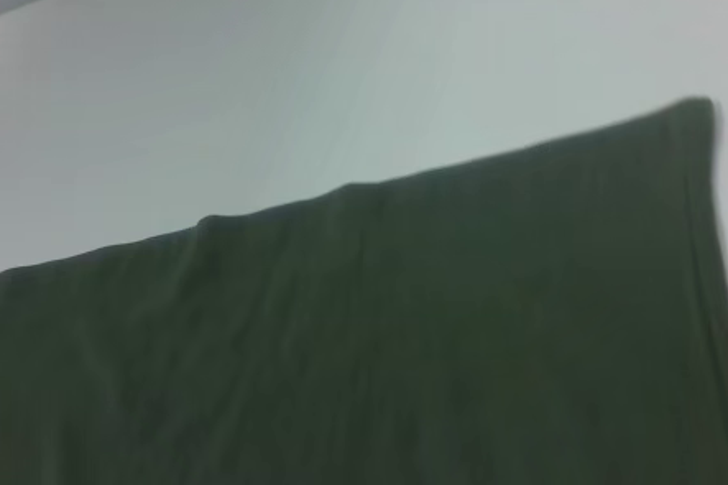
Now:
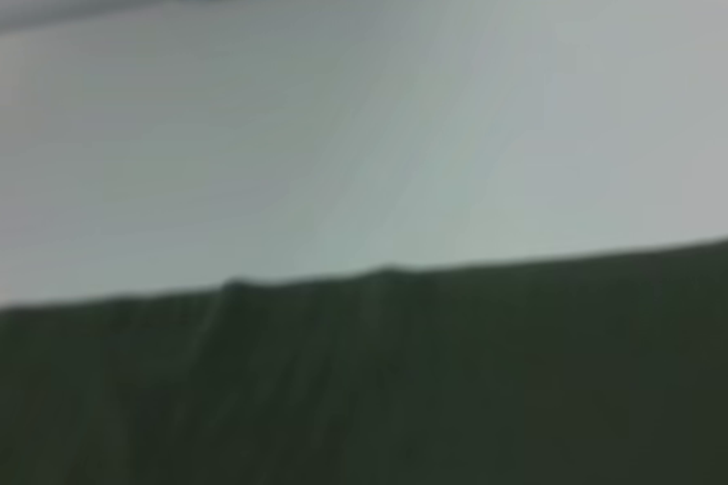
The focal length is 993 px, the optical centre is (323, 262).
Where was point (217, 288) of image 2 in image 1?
[194, 227]
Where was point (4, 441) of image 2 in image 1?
[7, 392]
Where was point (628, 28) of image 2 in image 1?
out of view
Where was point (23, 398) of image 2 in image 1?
[24, 352]
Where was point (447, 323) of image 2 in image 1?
[402, 230]
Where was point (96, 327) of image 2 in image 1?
[86, 280]
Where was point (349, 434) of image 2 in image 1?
[312, 344]
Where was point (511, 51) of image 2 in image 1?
out of view
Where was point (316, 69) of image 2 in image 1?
[281, 11]
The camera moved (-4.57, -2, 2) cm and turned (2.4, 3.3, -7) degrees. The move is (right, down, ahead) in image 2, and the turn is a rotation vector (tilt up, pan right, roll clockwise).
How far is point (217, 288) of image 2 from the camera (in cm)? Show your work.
Match in image 1: (194, 227)
Lens distortion: small
Without the rotation = (194, 227) rotated by (-2.4, -3.3, 7) degrees = (138, 249)
Shift in x = 138 − 217 = -79 px
Pixels from centre = 138 − 323 = -185 px
Depth = (focal length × move right − pixels from centre × move ahead) ÷ shift = (993 × (-4.57) − (-185) × 2) ÷ (-79) = (-4538.01 − (-370)) ÷ (-79) = -4168.01 ÷ (-79) = 52.8 cm
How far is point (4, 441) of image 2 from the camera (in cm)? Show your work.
Match in image 1: (7, 392)
Lens distortion: small
Without the rotation = (7, 392) rotated by (-2.4, -3.3, 7) degrees = (-76, 393)
Shift in x = -76 − 4 = -80 px
Pixels from centre = -76 − 323 = -399 px
Depth = (focal length × move right − pixels from centre × move ahead) ÷ shift = (993 × (-4.57) − (-399) × 2) ÷ (-80) = (-4538.01 − (-798)) ÷ (-80) = -3740.01 ÷ (-80) = 46.8 cm
